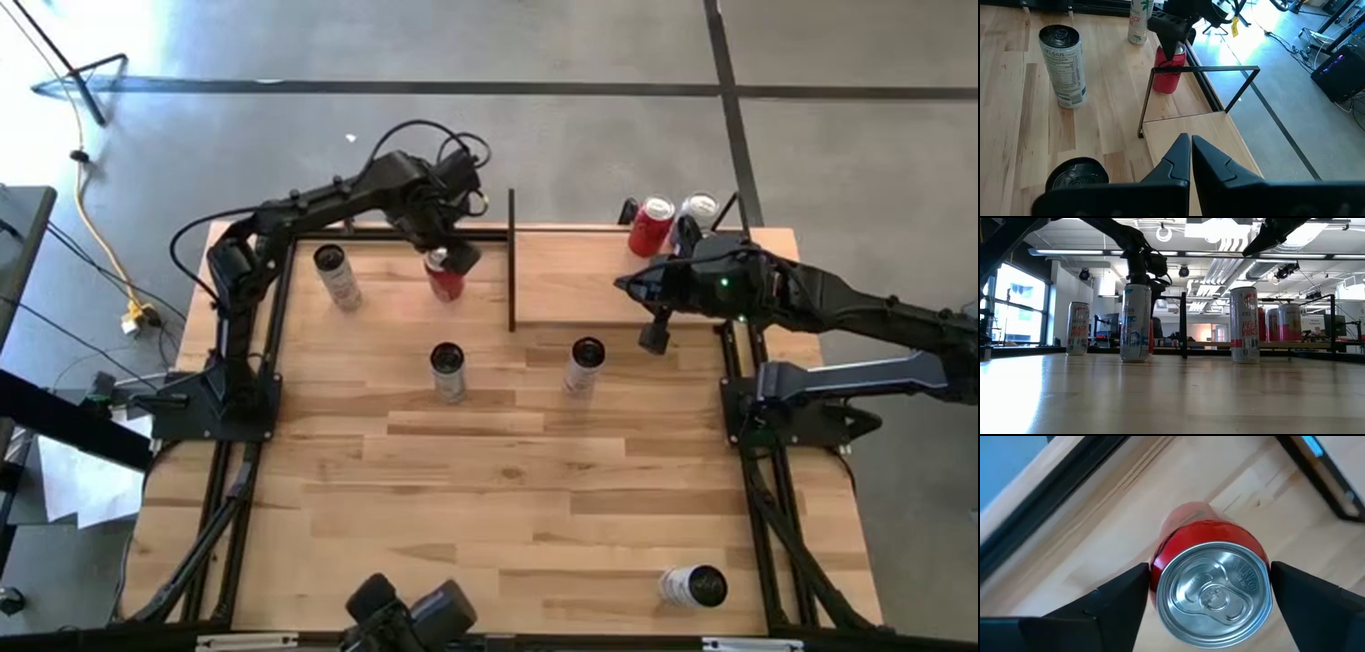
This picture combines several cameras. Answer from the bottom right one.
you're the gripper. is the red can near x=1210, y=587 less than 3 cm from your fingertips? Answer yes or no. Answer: Yes.
